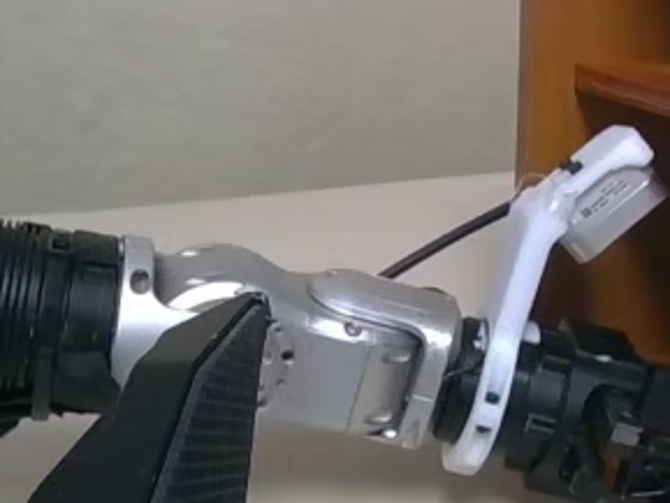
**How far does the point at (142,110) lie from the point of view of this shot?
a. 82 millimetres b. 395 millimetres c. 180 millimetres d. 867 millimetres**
d

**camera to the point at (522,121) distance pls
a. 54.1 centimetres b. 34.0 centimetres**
b

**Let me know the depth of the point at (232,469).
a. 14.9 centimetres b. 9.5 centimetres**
b

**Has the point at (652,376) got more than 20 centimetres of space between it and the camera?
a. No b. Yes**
b

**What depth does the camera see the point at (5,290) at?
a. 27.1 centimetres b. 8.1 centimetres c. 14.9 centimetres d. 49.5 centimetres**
a

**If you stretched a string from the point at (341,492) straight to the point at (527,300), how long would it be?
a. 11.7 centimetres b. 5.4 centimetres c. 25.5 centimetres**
a

